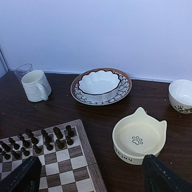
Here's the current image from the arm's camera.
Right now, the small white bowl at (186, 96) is 432 mm from the gripper tips.
